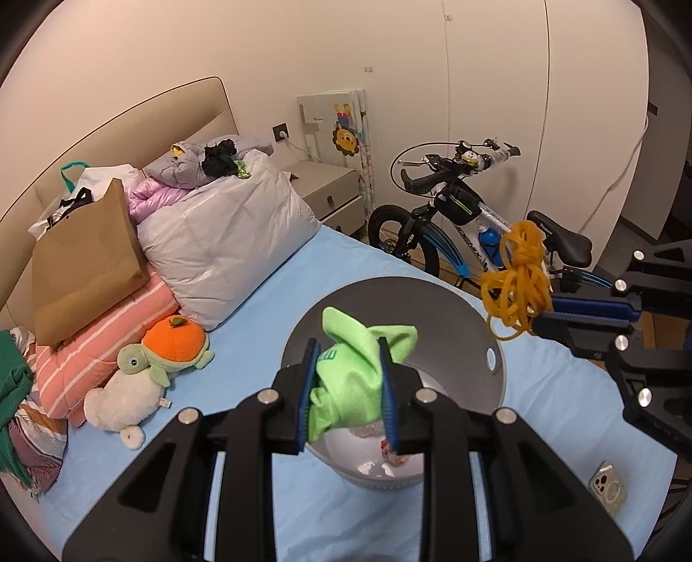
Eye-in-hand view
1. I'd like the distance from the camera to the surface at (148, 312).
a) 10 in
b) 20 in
b
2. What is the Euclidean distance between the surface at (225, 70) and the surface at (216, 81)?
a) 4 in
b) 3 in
a
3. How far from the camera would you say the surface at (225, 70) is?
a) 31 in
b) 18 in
a
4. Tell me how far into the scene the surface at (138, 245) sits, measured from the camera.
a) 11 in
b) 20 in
b
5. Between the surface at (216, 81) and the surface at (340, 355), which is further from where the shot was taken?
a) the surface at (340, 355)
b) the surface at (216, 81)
b
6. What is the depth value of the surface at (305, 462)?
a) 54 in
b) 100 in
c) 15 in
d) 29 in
c
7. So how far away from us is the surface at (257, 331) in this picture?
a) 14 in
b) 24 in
b
